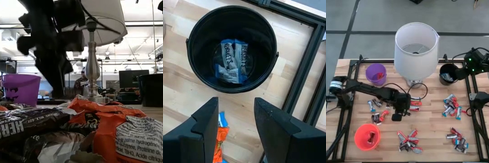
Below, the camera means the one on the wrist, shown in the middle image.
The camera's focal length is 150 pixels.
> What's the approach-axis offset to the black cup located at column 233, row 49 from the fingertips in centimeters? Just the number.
25.0
